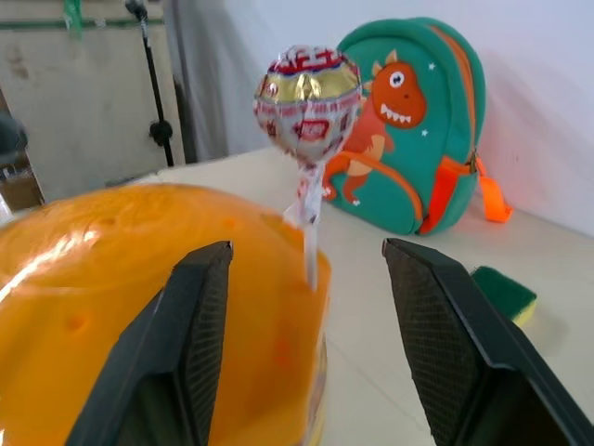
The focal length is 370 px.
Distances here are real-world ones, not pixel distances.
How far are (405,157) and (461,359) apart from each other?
1.414 ft

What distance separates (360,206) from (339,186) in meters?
0.045

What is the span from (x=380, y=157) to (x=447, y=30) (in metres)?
0.164

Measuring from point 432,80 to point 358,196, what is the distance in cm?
17.2

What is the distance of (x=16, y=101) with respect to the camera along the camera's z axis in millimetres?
871

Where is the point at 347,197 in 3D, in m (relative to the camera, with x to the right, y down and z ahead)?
(0.082, -0.032, 0.527)

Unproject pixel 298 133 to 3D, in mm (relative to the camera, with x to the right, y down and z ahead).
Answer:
(2, -26, 109)

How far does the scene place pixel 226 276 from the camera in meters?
0.095

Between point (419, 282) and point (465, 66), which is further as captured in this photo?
point (465, 66)

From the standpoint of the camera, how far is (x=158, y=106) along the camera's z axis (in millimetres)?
1029

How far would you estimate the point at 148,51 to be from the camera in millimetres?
968

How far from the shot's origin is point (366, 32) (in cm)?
47.4

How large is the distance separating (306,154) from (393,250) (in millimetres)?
39

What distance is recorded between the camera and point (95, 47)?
92.0cm

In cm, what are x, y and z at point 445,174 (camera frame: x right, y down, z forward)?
(18.5, -5.4, 43.3)

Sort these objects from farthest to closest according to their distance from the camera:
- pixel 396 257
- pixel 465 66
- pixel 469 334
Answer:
pixel 465 66, pixel 396 257, pixel 469 334

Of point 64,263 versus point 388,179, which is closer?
point 64,263

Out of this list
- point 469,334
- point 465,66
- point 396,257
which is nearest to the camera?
point 469,334

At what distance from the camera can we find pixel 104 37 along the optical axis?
92.4cm

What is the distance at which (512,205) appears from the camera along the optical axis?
1.781ft

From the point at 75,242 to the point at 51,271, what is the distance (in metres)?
0.013

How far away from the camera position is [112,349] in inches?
2.46

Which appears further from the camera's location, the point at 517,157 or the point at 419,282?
the point at 517,157
